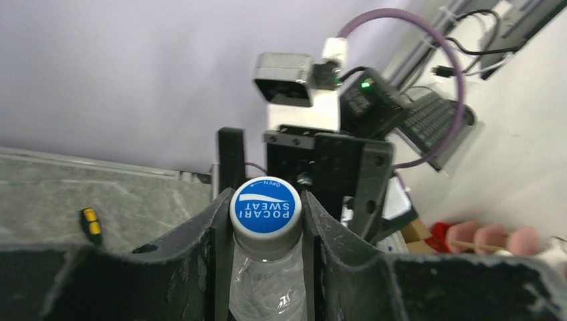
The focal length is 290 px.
true distance the surface at x=450, y=240 to the surface at x=416, y=57 = 1.668 m.
Distance (the surface at x=461, y=199, the surface at x=179, y=271) = 1.974 m.
the surface at x=416, y=57 depth from viewpoint = 0.573 m.
distance from the surface at x=88, y=69 to the surface at x=213, y=283 = 0.582 m.
